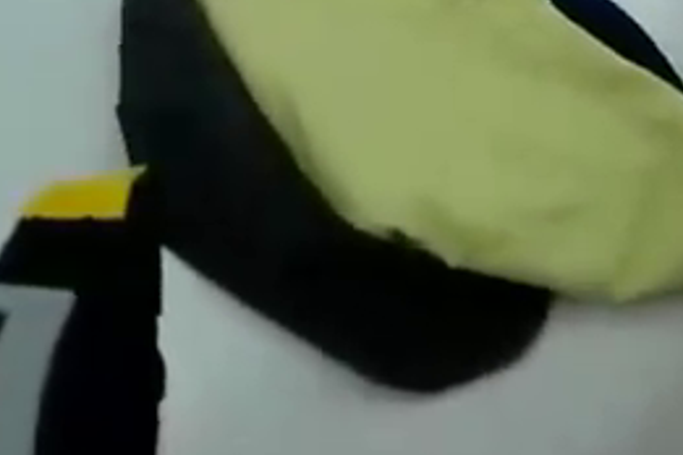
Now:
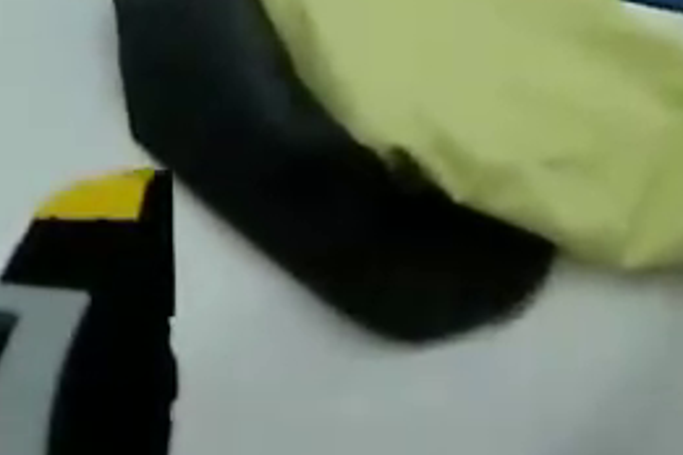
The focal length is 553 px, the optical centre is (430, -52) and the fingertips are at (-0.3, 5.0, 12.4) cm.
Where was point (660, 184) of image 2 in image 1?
[648, 219]
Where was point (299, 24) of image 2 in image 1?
[287, 110]
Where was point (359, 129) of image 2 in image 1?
[355, 214]
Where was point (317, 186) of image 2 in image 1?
[316, 260]
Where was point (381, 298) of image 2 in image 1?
[389, 356]
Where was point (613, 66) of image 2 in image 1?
[593, 109]
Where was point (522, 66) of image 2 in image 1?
[504, 122]
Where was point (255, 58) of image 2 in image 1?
[248, 147]
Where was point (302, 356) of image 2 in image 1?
[308, 407]
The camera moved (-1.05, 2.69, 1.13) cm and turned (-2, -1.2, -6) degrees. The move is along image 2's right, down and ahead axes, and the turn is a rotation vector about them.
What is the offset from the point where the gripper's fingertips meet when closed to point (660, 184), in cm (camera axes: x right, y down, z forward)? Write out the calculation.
Same point in image 1: (648, 219)
Lens distortion: too large to triangulate
Depth by eye ≈ 23.0 cm
Right of the camera ≈ 11.0 cm
Down from the camera ≈ 11.3 cm
From the fingertips = (right, down, depth) − fingertips = (11.0, 11.3, 23.0) − (-0.3, 5.0, 12.4) = (11.3, 6.3, 10.6) cm
Between the fingers? no
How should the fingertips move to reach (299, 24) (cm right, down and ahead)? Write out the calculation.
Same point in image 1: (287, 110)
Lens distortion: too large to triangulate
Depth by eye ≈ 21.8 cm
Right of the camera ≈ -5.3 cm
Down from the camera ≈ 3.1 cm
From the fingertips = (right, down, depth) − fingertips = (-5.3, 3.1, 21.8) − (-0.3, 5.0, 12.4) = (-5.0, -1.9, 9.4) cm
Between the fingers? no
